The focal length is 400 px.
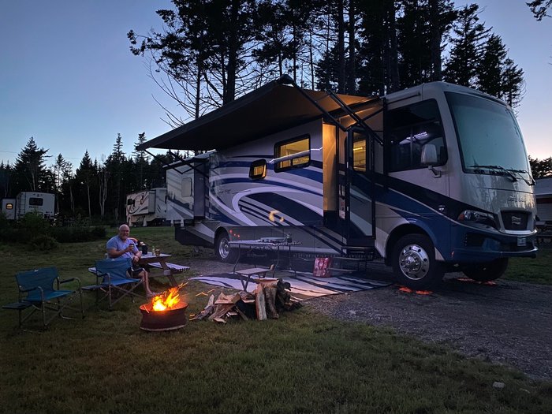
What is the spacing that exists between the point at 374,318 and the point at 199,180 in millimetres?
9108

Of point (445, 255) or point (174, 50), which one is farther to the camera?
point (174, 50)

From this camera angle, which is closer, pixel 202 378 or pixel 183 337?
pixel 202 378

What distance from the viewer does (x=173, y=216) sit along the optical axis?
46.3 ft

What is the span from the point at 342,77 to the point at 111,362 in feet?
43.8

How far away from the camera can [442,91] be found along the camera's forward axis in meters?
6.31

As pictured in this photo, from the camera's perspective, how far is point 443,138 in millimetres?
6188

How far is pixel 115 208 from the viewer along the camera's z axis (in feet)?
188

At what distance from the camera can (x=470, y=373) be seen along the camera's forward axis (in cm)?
317

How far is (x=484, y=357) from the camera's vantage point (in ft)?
11.8

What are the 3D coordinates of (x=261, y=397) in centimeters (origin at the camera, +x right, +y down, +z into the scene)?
(-10, 133, 278)

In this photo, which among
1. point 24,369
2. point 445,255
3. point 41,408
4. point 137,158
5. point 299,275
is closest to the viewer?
point 41,408

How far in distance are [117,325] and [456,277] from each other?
665 centimetres

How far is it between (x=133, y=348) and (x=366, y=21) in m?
14.8

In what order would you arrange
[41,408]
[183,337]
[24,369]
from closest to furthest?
[41,408], [24,369], [183,337]

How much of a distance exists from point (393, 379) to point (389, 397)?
325 millimetres

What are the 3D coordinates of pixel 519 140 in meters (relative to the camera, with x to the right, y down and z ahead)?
(4.14, -1.13, 6.75)

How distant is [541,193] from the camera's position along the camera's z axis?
19.7m

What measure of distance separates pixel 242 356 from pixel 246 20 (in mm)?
14183

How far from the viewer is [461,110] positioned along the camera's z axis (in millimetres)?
6273

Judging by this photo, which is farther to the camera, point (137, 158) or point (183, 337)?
point (137, 158)

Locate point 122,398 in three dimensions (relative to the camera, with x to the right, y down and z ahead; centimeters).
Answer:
(-109, 136, 280)

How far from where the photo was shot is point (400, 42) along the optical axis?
55.6ft
